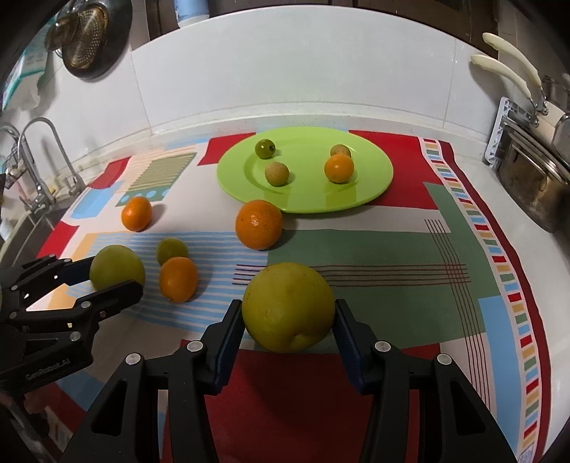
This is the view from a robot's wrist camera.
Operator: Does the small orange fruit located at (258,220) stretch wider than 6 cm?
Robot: No.
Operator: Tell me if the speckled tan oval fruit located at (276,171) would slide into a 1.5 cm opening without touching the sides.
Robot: No.
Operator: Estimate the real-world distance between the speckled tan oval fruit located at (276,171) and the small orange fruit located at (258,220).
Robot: 8.7 cm.
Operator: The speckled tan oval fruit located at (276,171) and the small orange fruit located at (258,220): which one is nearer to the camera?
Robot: The small orange fruit.
